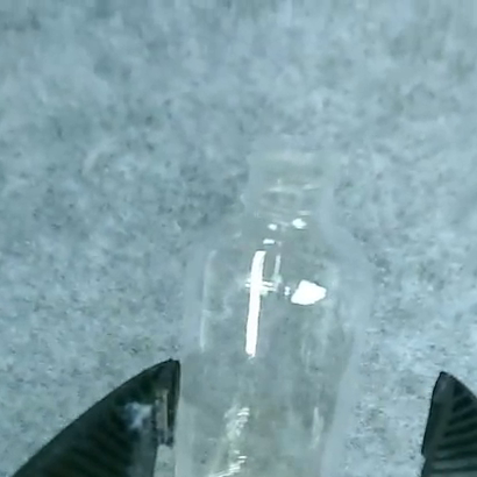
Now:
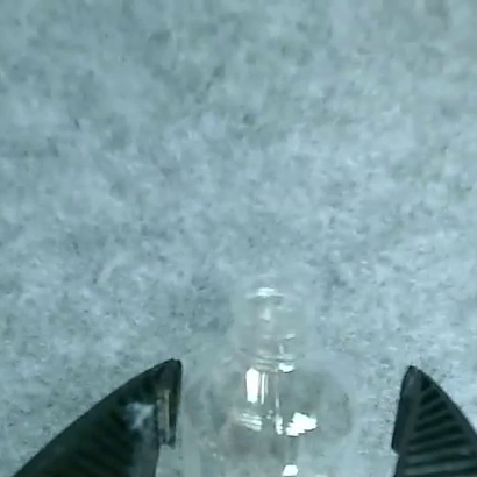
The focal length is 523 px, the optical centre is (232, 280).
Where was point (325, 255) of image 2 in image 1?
[319, 143]
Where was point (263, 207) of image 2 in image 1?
[254, 88]
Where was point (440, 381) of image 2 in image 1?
[438, 286]
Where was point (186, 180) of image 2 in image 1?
[173, 57]
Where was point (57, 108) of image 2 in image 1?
out of view
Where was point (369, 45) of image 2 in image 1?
out of view
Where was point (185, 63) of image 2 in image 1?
out of view
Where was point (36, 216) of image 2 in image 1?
[18, 98]
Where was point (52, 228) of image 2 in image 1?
[35, 111]
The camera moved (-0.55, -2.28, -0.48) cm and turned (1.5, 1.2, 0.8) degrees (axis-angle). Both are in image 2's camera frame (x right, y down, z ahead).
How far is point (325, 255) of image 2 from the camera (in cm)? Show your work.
Match in image 1: (319, 143)
Lens distortion: small
With the camera's turn undone = (319, 143) rotated by (-1.5, -1.2, -0.8) degrees = (305, 157)
Disparity in y = 157 - 255 = -98 px
Pixels from centre = 157 - 280 = -123 px
Depth = (focal length × move down - pixels from centre × move ahead) / disparity = (523 × (-2.28) - (-123) × (-0.48)) / (-98) = (-1192.44 - 59.04) / (-98) = -1251.48 / (-98) = 12.8 cm
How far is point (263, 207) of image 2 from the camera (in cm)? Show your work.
Match in image 1: (254, 88)
Lens distortion: small
With the camera's turn undone = (254, 88) rotated by (-1.5, -1.2, -0.8) degrees = (240, 103)
Disparity in y = 103 - 207 = -104 px
Pixels from centre = 103 - 280 = -177 px
Depth = (focal length × move down - pixels from centre × move ahead) / disparity = (523 × (-2.28) - (-177) × (-0.48)) / (-104) = (-1192.44 - 84.96) / (-104) = -1277.4 / (-104) = 12.3 cm
